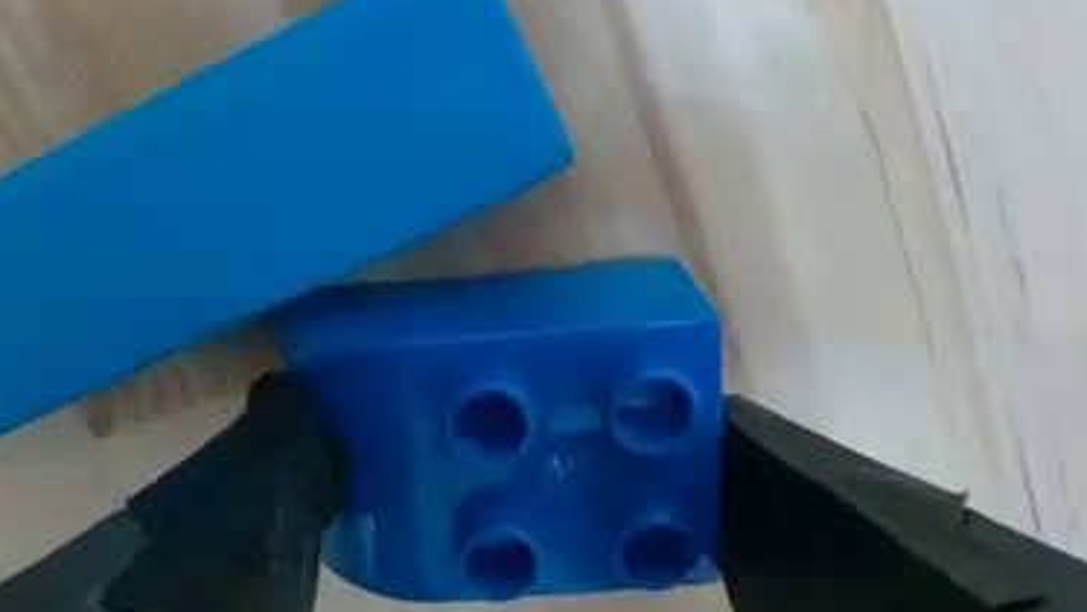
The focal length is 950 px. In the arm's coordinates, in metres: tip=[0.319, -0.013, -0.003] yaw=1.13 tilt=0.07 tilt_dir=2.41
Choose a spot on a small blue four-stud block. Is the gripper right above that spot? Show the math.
Small blue four-stud block: at (517, 467)
Spot straight below the gripper: (520, 427)
Offset right in the picture ~ -0.003 m
Offset up in the picture ~ 0.003 m
Picture right, in the arm's axes = (cos(yaw), sin(yaw)) = (cos(1.13), sin(1.13)) = (0.427, 0.904)
Picture up, in the arm's axes = (-sin(yaw), cos(yaw)) = (-0.904, 0.427)
Move = offset right * picture right + offset up * picture up = -0.003 * (0.427, 0.904) + 0.003 * (-0.904, 0.427) = (-0.004, -0.001) m
New position = tip + move = (0.319, -0.013) + (-0.004, -0.001) = (0.315, -0.014) m
Length of the move = sqrt((-0.004)**2 + (-0.001)**2) = 0.004 m
Lined up (within 0.02 m)? 0.004 < 0.02, so yes
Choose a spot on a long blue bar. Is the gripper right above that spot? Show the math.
Long blue bar: at (196, 234)
Spot straight below the gripper: (520, 427)
Offset right in the picture ~ -0.032 m
Offset up in the picture ~ 0.027 m
Picture right, in the arm's axes = (cos(yaw), sin(yaw)) = (cos(1.13), sin(1.13)) = (0.427, 0.904)
Picture up, in the arm's axes = (-sin(yaw), cos(yaw)) = (-0.904, 0.427)
Move = offset right * picture right + offset up * picture up = -0.032 * (0.427, 0.904) + 0.027 * (-0.904, 0.427) = (-0.038, -0.017) m
New position = tip + move = (0.319, -0.013) + (-0.038, -0.017) = (0.281, -0.030) m
Length of the move = sqrt((-0.038)**2 + (-0.017)**2) = 0.042 m
Lined up (within 0.02 m)? 0.042 >= 0.02, so no
